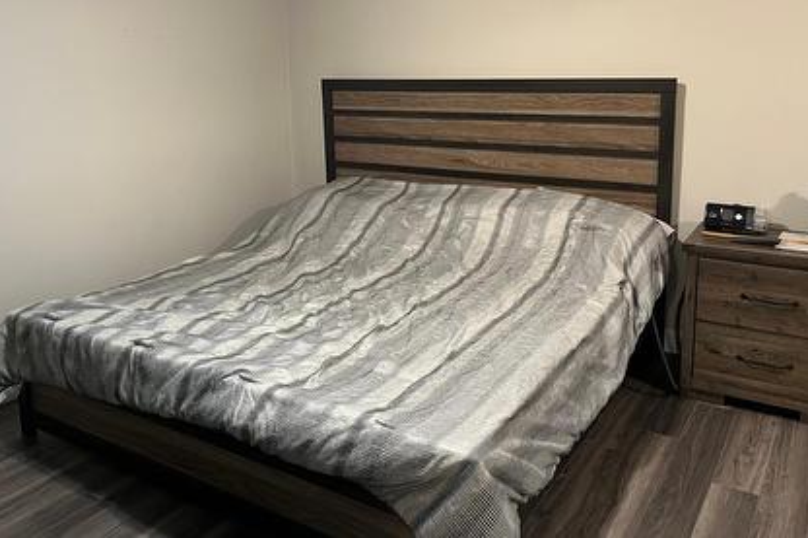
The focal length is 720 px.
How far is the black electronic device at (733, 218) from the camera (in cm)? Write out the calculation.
Endpoints: (703, 217), (765, 222)
Real size ≈ 24.2 cm
Apparent size = sqrt((765 - 703)^2 + (222 - 217)^2) = 62 px
Distance from the camera = focal length * real size / apparent size = 720 * 24.2 / 62 = 281.0 cm
